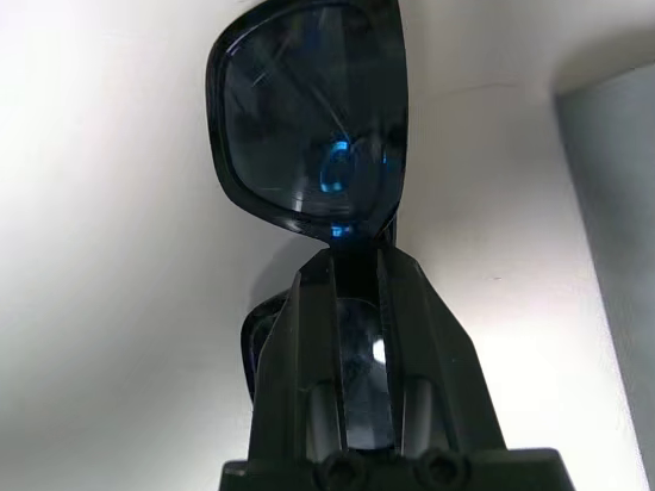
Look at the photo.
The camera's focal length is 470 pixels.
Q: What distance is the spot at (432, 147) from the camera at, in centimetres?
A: 14.7
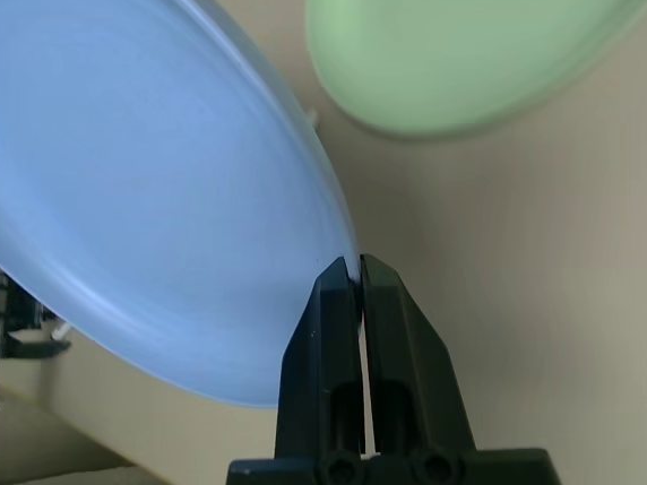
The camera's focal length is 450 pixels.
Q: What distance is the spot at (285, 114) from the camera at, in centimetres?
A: 9.1
